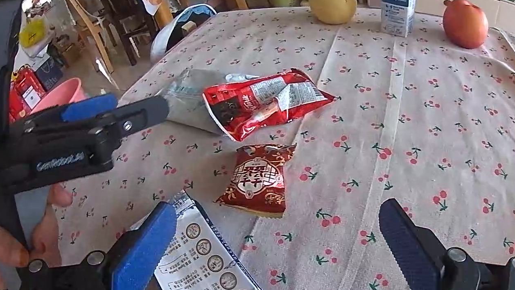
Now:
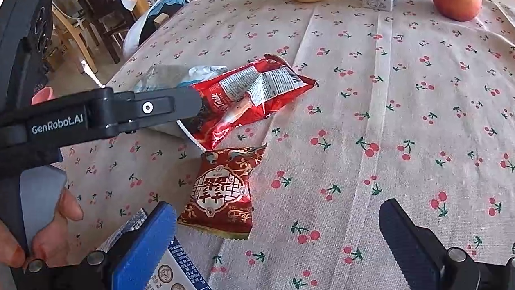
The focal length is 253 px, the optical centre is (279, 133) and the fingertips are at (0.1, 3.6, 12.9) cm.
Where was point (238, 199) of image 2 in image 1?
[274, 185]
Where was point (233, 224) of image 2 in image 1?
[269, 206]
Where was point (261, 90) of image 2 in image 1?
[287, 98]
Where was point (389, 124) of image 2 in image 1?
[400, 133]
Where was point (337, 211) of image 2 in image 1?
[355, 201]
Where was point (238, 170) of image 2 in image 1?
[275, 161]
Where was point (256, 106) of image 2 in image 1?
[281, 111]
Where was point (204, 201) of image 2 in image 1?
[244, 185]
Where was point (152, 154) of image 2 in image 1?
[187, 146]
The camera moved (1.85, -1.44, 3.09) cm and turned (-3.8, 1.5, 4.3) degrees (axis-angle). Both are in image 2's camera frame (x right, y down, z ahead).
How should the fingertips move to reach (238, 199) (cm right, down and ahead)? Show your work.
Match in image 1: (274, 185)
Lens distortion: small
Without the rotation = (274, 185) rotated by (3.8, -1.5, -4.3) degrees = (271, 168)
Disparity in x = 271 - 238 = 33 px
Pixels from centre = 271 - 279 = -8 px
Depth = (focal length × move right - pixels from centre × move ahead) / disparity = (253 × 1.85 - (-8) × 3.09) / 33 = (468.05 - (-24.72)) / 33 = 492.77 / 33 = 14.9 cm
Right of the camera = (x - centre x) × depth / focal length = (238 - 279) × 14.9 / 253 = -2.4 cm
Down from the camera = (y - centre y) × depth / focal length = (199 - 133) × 14.9 / 253 = 3.9 cm
Offset = (right, down, depth) - fingertips = (-2.4, 3.9, 14.9) - (0.1, 3.6, 12.9) = (-2.5, 0.3, 2.0) cm
Would the fingertips close on that exact spot? no
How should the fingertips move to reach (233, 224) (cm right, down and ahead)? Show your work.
Match in image 1: (269, 206)
Lens distortion: too large to triangulate
Depth by eye ≈ 13.6 cm
Right of the camera ≈ -2.6 cm
Down from the camera ≈ 5.2 cm
Offset = (right, down, depth) - fingertips = (-2.6, 5.2, 13.6) - (0.1, 3.6, 12.9) = (-2.7, 1.6, 0.7) cm
Would the fingertips close on that exact spot? maybe
